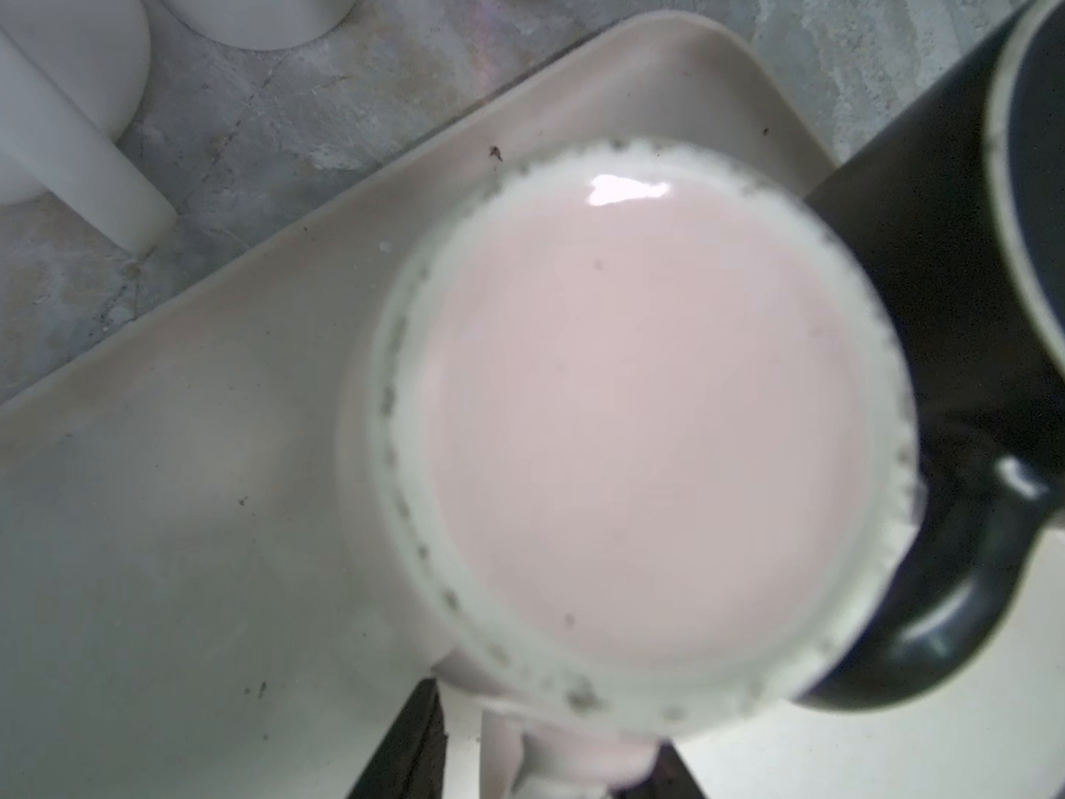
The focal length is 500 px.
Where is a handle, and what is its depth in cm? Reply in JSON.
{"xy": [992, 502], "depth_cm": 7.0}
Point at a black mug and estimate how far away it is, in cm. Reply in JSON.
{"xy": [1036, 212], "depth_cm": 6.3}
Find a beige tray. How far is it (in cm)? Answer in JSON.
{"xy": [114, 666], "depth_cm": 12.5}
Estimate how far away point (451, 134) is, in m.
0.151
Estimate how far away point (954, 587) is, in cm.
7.2
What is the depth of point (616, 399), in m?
0.047
